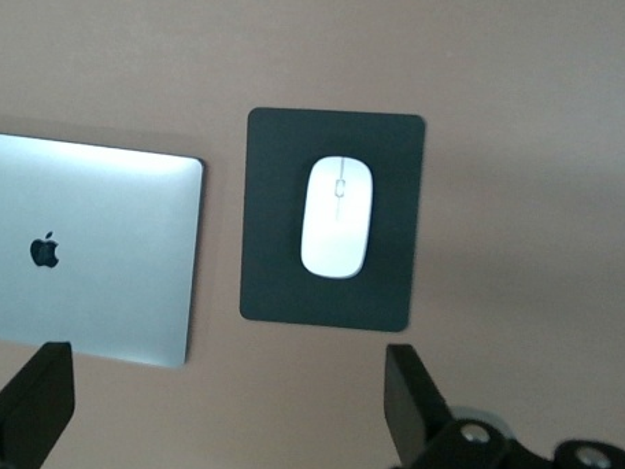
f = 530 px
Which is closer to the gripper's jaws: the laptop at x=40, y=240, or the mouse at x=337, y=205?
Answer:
Go with the mouse.
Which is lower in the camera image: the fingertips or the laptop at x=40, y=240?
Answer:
In the camera image, the fingertips appear lower than the laptop at x=40, y=240.
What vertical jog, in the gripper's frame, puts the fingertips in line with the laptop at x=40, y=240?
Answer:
It's 4.0 cm down.
